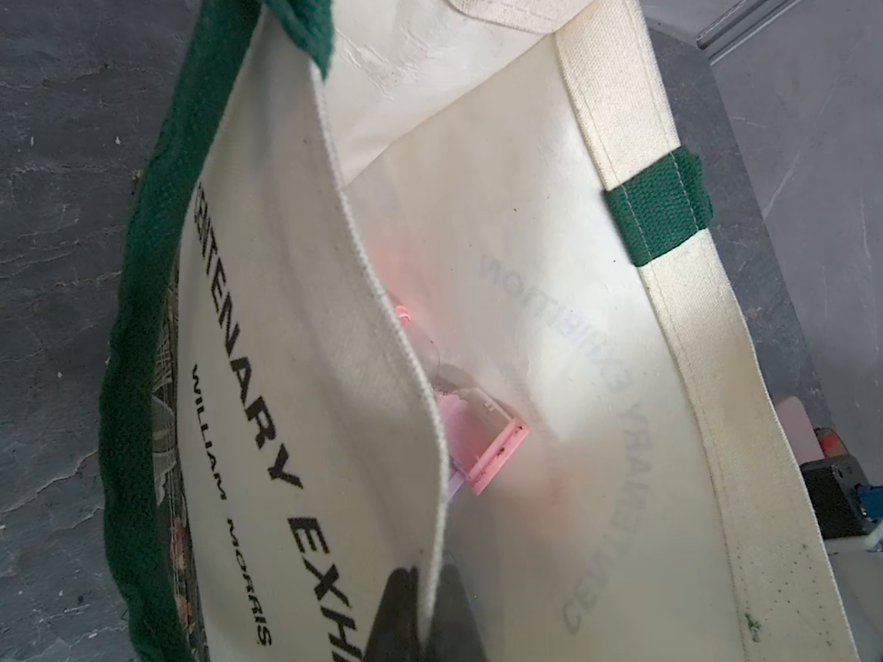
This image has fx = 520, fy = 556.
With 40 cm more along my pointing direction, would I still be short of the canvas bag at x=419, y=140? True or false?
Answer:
False
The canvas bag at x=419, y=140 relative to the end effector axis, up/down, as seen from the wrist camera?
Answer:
Nudge it 4.7 cm up.
